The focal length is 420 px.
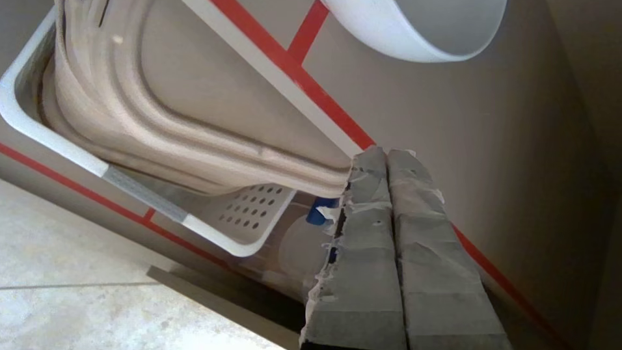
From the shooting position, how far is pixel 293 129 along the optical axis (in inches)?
12.11

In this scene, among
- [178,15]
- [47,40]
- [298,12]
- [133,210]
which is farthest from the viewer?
[133,210]

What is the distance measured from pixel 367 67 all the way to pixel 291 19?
0.053m

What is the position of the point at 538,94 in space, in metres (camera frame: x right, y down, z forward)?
(0.212, -0.075, 0.374)

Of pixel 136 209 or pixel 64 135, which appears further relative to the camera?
pixel 136 209

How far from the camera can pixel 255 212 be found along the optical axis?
484 millimetres

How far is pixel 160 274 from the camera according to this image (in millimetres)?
562

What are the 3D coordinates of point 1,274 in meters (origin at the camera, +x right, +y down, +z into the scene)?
(-0.373, 0.121, 0.537)

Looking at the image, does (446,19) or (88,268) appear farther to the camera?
(88,268)

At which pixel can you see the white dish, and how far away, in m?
[414, 0], 0.205 m

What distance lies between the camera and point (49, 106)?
330 millimetres

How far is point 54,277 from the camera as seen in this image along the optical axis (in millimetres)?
573

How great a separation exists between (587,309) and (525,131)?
292 millimetres

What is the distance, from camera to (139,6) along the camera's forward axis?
0.243 meters

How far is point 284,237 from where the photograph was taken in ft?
1.796

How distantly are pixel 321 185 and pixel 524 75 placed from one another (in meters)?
0.205

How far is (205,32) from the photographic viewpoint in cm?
26.5

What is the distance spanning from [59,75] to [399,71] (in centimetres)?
24.0
